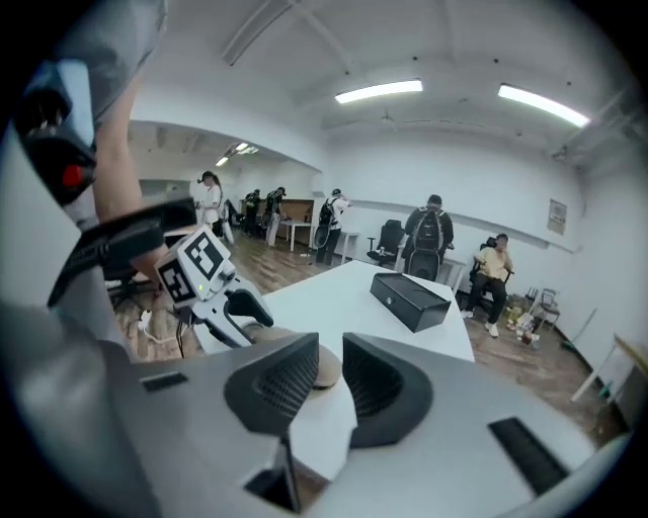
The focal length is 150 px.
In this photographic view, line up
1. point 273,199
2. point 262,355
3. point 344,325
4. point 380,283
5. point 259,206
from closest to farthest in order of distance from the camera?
point 262,355
point 344,325
point 380,283
point 273,199
point 259,206

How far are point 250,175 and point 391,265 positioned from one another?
5.458 meters

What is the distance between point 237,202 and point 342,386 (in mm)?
6364

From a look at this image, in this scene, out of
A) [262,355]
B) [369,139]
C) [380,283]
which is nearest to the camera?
[262,355]

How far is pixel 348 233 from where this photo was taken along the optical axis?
3.234m

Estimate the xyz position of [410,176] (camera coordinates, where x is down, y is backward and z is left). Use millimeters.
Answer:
(-1592, -2641, -1641)

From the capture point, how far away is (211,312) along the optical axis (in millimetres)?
163

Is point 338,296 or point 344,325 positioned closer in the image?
point 344,325

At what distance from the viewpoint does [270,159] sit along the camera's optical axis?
4.528 meters

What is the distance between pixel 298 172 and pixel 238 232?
3035 mm

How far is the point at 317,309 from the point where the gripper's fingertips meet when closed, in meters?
0.348

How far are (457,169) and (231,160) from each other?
6679 millimetres

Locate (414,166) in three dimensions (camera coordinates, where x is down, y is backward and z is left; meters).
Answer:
(-1.788, -2.551, -1.715)

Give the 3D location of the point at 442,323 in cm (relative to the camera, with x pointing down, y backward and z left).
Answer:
(21.3, -39.0, -35.9)

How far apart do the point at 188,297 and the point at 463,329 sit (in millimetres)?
662

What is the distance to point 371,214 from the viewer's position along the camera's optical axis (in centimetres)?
330.8

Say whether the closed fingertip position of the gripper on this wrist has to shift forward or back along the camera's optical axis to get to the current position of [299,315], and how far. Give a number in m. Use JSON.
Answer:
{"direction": "forward", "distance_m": 0.292}

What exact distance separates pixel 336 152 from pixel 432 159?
7.558ft

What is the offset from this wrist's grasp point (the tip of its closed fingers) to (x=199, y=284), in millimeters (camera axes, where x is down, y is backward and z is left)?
(-17, -45, 151)

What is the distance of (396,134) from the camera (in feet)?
8.508

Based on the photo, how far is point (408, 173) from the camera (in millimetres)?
2649

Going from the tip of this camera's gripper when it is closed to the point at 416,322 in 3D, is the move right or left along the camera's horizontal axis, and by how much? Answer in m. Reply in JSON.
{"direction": "right", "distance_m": 0.237}

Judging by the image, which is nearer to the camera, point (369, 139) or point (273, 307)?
point (273, 307)

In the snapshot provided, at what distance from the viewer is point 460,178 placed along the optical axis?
209.7cm

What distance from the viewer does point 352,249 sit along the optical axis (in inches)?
145.11

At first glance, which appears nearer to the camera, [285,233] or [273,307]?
[273,307]

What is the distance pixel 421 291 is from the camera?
45.6cm
